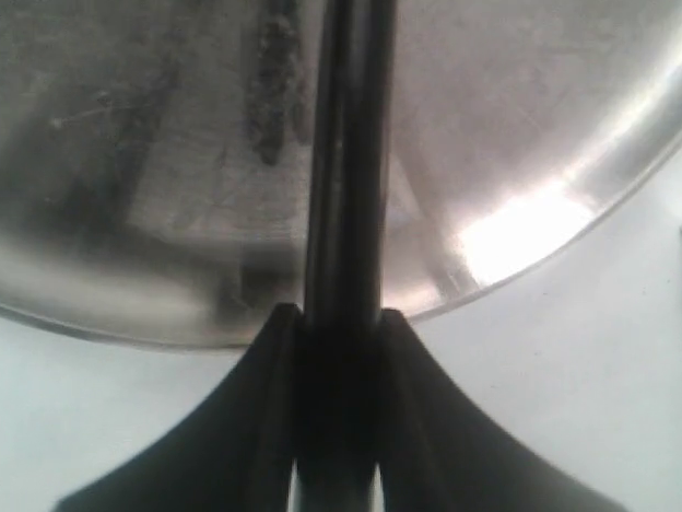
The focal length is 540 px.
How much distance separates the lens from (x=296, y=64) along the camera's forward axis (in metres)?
0.129

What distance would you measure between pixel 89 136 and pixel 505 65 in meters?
0.109

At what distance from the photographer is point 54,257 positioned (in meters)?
0.134

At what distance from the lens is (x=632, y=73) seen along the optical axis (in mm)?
156

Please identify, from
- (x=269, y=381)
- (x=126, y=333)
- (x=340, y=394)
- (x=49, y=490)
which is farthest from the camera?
(x=49, y=490)

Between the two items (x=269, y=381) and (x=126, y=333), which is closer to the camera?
(x=269, y=381)

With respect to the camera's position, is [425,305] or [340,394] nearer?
[340,394]

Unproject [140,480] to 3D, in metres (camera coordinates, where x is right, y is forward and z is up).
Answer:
(-0.023, 0.063, -0.026)

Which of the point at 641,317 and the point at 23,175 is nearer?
the point at 23,175

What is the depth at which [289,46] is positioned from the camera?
127 mm

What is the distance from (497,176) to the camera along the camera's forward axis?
6.33 inches

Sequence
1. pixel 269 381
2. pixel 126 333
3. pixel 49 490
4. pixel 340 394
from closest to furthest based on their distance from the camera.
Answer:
1. pixel 269 381
2. pixel 340 394
3. pixel 126 333
4. pixel 49 490

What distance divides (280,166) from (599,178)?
0.101m

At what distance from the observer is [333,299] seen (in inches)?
4.27

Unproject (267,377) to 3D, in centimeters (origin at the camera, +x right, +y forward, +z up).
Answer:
(-1.2, 8.9, -2.0)

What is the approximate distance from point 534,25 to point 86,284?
0.443ft

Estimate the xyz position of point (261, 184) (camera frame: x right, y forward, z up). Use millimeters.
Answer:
(-21, 140, 19)

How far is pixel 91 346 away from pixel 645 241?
18.8 centimetres

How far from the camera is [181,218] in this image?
0.457 feet

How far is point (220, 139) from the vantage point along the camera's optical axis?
0.133 meters

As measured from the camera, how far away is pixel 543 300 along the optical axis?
7.72 inches

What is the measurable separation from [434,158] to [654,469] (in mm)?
203
